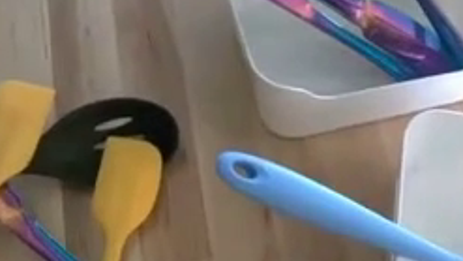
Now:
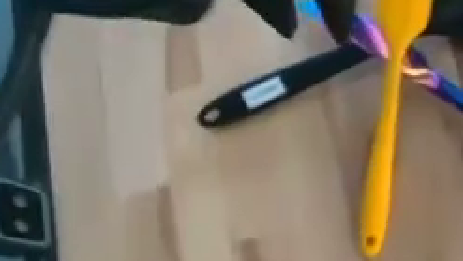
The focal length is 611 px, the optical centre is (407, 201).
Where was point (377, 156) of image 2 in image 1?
out of view
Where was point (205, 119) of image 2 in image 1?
out of view
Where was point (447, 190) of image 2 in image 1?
out of view
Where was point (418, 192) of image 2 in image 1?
out of view
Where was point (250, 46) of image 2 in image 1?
out of view
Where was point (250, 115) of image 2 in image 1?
out of view
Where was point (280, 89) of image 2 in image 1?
out of view
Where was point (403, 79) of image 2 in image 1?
out of view
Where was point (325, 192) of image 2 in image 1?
out of view
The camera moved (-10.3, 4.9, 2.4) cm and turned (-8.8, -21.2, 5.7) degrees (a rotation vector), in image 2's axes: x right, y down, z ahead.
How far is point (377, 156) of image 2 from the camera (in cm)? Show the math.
In image 1: out of view, so can't triangulate
Depth ~ 40.3 cm
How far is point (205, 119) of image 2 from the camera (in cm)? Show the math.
In image 1: out of view, so can't triangulate
Depth ~ 43.8 cm
